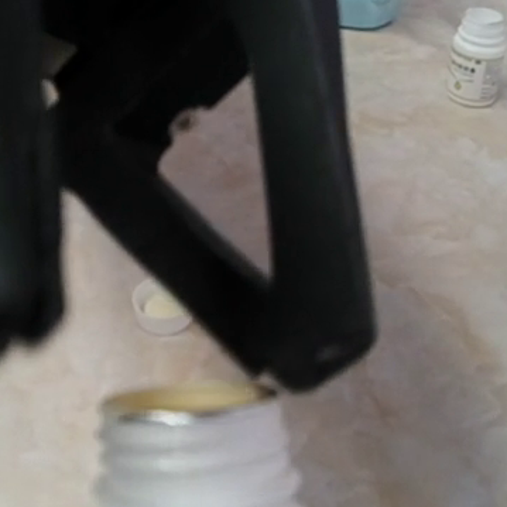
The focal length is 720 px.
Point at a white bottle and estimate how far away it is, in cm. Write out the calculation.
Location: (478, 45)
Edges: (468, 104), (486, 8)
Span in the image = sqrt((486 - 468)**2 + (104 - 8)**2) = 98 px
True span ~ 6.1 cm
Depth = focal length * true span / span in the image = 720 * 6.1 / 98 = 44.8 cm
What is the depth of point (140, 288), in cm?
32.3
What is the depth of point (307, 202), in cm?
10.0
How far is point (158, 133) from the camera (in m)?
0.136
